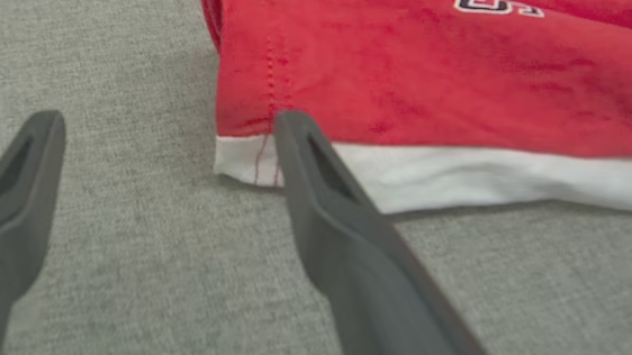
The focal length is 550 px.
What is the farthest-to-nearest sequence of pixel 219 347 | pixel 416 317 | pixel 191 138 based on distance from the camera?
pixel 191 138 > pixel 219 347 > pixel 416 317

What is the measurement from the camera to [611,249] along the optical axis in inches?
7.13

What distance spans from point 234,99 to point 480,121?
70 mm

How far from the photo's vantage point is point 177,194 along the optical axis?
15.5cm

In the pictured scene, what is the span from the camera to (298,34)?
14.7cm

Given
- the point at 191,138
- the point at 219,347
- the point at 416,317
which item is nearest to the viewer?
the point at 416,317

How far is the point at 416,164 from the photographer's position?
15.8 cm

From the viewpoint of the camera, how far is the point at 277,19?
0.478ft

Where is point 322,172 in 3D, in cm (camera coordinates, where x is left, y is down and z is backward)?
(-0.1, -0.1, -9.2)

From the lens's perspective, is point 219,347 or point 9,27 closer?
point 219,347

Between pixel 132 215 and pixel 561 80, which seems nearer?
pixel 132 215

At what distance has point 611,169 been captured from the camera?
180 mm

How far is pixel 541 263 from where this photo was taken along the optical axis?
0.568ft

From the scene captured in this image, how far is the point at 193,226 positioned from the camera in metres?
0.152

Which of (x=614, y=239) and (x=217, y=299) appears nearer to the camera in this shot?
(x=217, y=299)

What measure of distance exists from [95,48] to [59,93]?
23 millimetres

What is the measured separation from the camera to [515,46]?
169 millimetres

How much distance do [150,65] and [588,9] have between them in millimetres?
164

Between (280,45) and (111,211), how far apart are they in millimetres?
65

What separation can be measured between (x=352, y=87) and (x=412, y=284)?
86mm

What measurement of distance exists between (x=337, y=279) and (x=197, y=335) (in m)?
0.070

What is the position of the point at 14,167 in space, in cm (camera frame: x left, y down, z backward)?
(5.0, -0.1, -8.5)

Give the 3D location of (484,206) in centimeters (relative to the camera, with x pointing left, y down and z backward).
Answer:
(-4.8, 0.7, -17.9)
